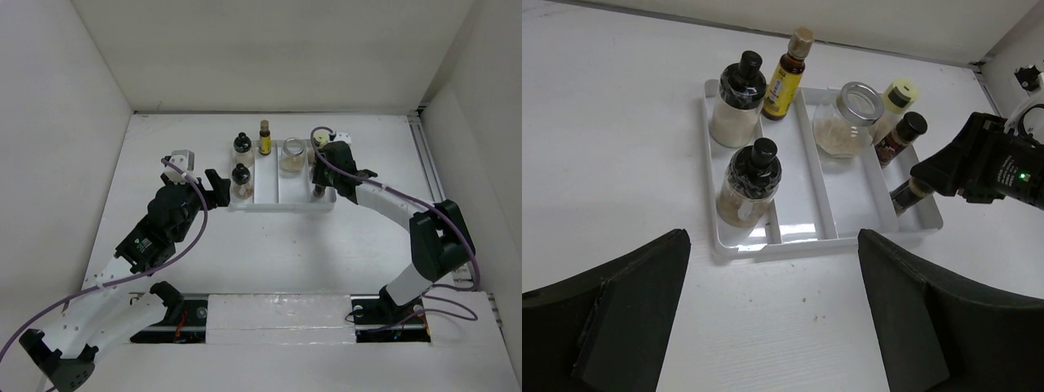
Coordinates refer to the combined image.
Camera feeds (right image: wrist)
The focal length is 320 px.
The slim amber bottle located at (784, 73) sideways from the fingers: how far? 7mm to the right, approximately.
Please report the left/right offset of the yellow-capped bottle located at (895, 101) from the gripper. My estimate is 177mm to the right.
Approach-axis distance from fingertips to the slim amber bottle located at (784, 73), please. 332mm or so.
